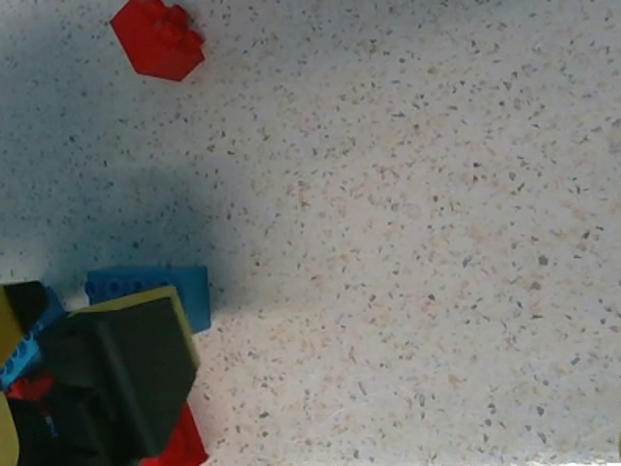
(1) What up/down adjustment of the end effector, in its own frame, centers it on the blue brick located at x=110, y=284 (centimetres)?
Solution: 10.3 cm down
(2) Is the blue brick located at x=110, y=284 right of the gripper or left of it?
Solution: left
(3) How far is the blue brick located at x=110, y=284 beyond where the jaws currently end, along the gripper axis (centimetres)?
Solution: 18.4 cm
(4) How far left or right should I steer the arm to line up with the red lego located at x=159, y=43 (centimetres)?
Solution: 6.9 cm to the left
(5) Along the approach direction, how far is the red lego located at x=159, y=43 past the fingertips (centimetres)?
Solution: 21.0 cm
